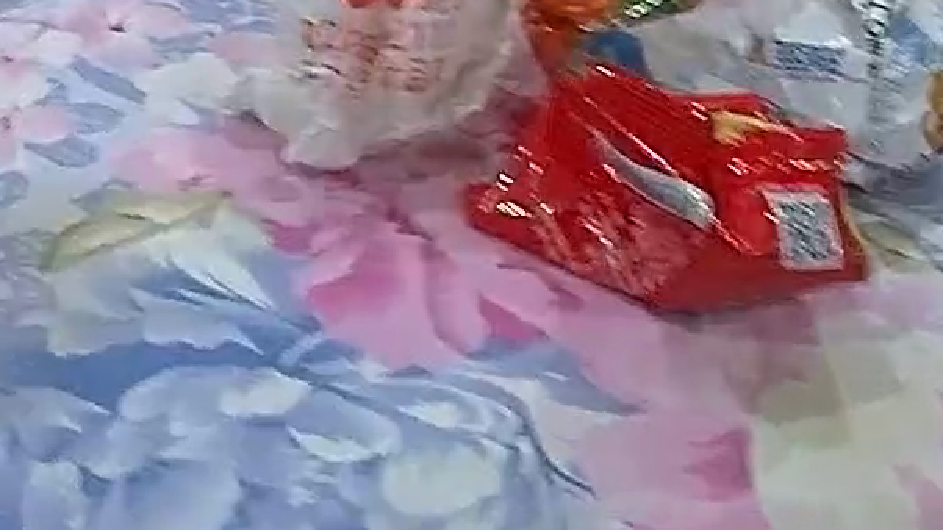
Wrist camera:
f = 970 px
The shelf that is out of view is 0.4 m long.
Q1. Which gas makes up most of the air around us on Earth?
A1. Nitrogen makes up most of Earth's air.

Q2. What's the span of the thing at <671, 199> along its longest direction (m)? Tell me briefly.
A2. The length of the thing at <671, 199> is about 0.083 m.

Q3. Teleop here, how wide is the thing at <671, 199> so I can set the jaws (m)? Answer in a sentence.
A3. Side to side, the width of the thing at <671, 199> is about 0.049 m.

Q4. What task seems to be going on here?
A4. Handling or sorting packaged items

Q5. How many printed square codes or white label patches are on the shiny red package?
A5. There is one white label patch on it.

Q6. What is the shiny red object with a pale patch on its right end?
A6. A plastic packet

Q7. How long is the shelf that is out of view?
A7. The shelf is 0.4 m long.

